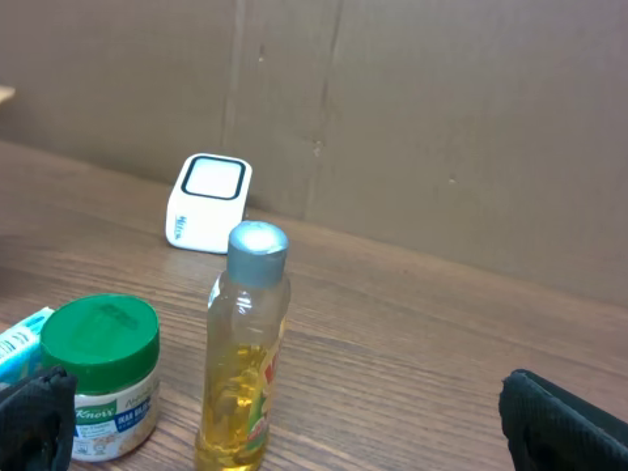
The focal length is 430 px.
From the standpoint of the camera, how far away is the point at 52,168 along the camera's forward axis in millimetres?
679

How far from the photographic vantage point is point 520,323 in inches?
19.49

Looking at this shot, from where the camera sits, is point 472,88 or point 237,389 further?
point 472,88

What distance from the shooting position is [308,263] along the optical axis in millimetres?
539

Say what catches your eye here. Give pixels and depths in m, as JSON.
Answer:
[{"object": "cardboard wall", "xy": [472, 131], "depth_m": 0.554}]

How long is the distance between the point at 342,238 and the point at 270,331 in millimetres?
407

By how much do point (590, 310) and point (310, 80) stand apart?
0.48m

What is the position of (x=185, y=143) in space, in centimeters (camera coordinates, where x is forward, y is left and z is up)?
(67.1, 20.7, 14.8)

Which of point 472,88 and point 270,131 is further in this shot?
point 270,131

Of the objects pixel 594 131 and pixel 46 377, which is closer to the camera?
pixel 46 377

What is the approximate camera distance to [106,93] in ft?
2.23

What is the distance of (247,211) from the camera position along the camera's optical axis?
0.66 metres

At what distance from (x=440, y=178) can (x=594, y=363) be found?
0.28 meters

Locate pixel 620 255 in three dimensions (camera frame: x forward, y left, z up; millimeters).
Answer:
(563, -399, -26)

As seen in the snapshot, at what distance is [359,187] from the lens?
24.48 inches

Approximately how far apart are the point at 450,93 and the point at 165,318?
434 mm

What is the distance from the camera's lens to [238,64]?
1.978ft

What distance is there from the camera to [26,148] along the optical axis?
0.74 metres
